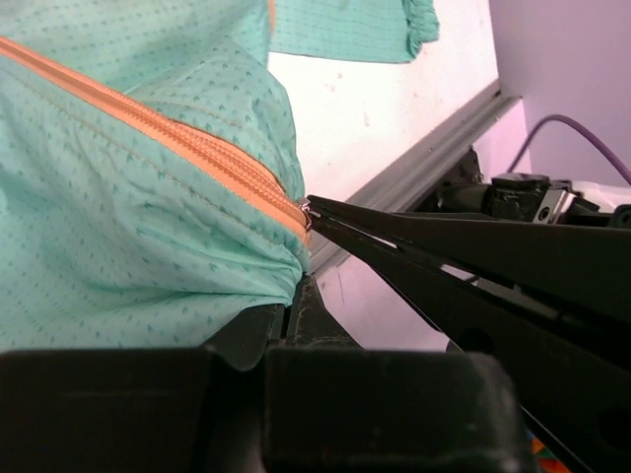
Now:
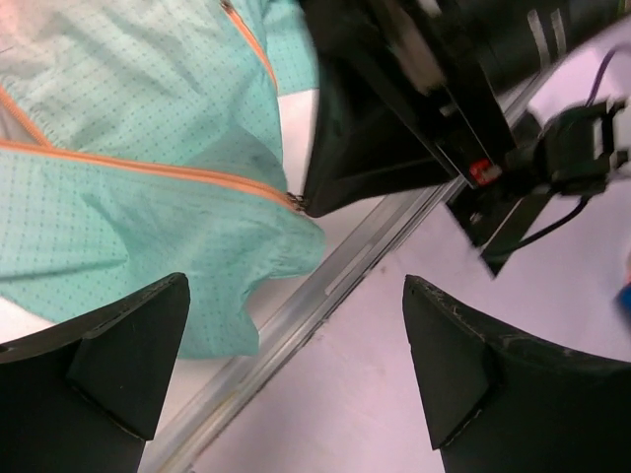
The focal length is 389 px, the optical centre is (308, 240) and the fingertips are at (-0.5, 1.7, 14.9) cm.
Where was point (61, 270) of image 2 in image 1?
out of view
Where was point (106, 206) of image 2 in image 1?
out of view
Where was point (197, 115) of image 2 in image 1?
[168, 29]
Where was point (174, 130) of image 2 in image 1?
[126, 36]
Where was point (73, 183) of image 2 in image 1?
out of view
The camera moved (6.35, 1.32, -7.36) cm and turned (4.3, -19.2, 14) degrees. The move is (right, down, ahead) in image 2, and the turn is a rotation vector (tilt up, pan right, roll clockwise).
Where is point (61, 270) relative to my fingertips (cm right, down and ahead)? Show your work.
Match in image 1: out of view, so can't triangulate
Estimated depth ≈ 28.4 cm
Right of the camera ≈ -18.2 cm
Down from the camera ≈ 2.2 cm
From the fingertips = (right, down, depth) - fingertips = (-18.2, 2.2, 28.4) - (-0.5, 1.7, 14.9) = (-17.7, 0.5, 13.5) cm
Between the fingers? no
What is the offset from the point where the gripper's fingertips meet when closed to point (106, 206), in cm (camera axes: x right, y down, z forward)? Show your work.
Match in image 1: out of view, so can't triangulate
Estimated depth ≈ 28.9 cm
Right of the camera = (x - centre x) · depth / focal length = (106 - 308) · 28.9 / 389 = -15.0 cm
Down from the camera = (y - centre y) · depth / focal length = (206 - 240) · 28.9 / 389 = -2.5 cm
From the fingertips = (right, down, depth) - fingertips = (-15.0, -2.5, 28.9) - (-0.5, 1.7, 14.9) = (-14.5, -4.2, 14.0) cm
Between the fingers? no
